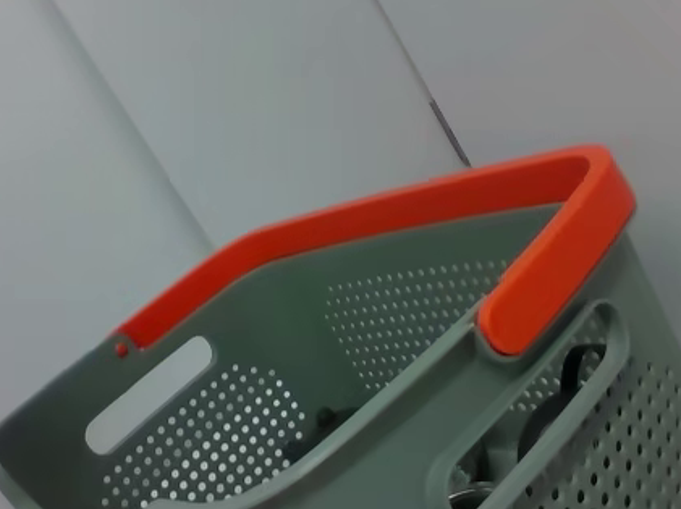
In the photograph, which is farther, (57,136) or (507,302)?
(57,136)

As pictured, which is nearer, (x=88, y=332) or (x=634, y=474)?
(x=634, y=474)

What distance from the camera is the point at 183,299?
0.66 metres

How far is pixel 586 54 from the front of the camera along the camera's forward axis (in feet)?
1.64

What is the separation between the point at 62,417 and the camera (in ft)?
1.99

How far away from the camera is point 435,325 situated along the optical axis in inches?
23.19

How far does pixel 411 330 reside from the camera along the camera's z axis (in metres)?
0.61

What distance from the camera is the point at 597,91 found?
0.51 metres

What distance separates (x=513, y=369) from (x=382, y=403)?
6.2 cm

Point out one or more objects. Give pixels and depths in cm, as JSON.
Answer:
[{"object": "smooth orange plastic handle", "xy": [406, 207], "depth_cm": 56.4}]

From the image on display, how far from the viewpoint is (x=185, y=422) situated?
653 mm

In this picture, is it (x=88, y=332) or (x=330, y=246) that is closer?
(x=330, y=246)

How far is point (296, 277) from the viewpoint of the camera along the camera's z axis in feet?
2.16

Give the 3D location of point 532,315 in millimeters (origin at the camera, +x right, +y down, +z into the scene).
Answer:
(71, 23, 367)

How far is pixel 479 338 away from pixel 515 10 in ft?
0.75

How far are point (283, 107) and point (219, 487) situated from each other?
10.74 inches

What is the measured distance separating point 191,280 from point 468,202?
8.63 inches

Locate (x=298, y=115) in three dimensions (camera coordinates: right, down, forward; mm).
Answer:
(-30, -100, 704)
